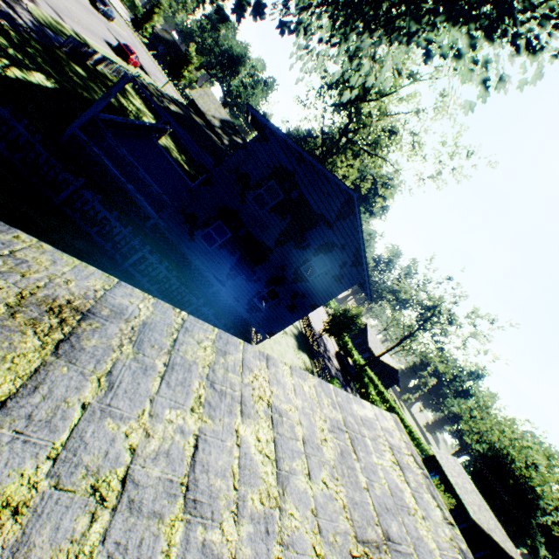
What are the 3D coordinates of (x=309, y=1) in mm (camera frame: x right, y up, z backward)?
(1135, 10474, -10523)

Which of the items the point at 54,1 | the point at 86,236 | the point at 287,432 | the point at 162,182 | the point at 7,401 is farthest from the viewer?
the point at 54,1

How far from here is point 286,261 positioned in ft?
53.9

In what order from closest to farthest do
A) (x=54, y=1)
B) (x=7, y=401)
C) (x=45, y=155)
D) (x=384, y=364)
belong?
(x=7, y=401)
(x=45, y=155)
(x=54, y=1)
(x=384, y=364)

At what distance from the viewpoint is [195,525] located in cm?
157

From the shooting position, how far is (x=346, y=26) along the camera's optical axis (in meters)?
7.35

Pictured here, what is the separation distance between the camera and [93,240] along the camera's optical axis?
11031 millimetres

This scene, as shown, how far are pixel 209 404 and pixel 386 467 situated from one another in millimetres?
2170

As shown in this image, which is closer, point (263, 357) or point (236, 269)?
point (263, 357)

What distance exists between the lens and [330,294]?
698 inches

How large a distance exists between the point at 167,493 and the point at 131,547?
277mm

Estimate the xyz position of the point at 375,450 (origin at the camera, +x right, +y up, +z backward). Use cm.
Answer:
(109, -194, -318)

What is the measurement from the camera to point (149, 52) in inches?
2312

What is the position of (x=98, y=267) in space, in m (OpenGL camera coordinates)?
(-6.77, 0.44, -10.44)

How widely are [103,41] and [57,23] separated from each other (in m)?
12.0

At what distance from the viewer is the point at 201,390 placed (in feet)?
7.66

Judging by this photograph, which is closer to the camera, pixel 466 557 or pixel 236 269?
pixel 466 557

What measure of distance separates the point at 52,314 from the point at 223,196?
43.5 feet

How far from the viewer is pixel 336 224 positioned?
51.6 feet

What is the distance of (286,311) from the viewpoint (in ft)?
59.0

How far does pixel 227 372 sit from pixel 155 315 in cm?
89

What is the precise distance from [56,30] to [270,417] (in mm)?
30810

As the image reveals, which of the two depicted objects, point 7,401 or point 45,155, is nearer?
point 7,401
